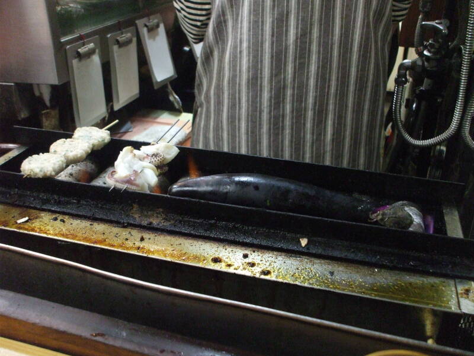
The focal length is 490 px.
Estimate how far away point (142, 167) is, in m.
0.69
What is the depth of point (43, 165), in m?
0.68
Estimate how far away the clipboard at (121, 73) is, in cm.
114.9
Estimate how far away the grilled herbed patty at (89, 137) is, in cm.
76.2
